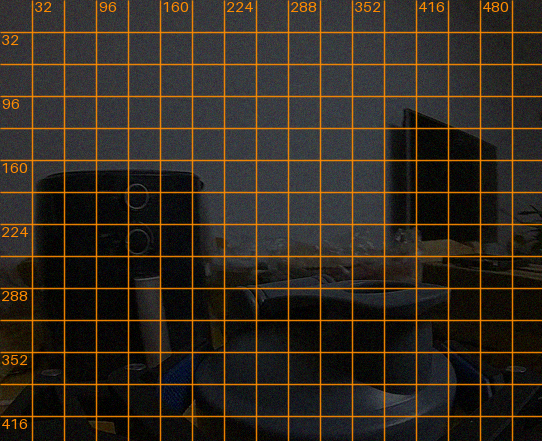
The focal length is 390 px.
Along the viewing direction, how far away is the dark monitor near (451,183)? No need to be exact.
about 165 cm
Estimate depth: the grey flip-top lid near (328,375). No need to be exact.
about 9 cm
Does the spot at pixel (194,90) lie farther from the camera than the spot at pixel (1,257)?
yes
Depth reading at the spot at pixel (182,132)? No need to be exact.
about 100 cm
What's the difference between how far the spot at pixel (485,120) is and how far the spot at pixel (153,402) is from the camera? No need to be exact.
about 200 cm
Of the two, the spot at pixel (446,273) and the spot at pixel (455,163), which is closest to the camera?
the spot at pixel (446,273)
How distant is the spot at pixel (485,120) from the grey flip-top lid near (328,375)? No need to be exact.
about 248 cm
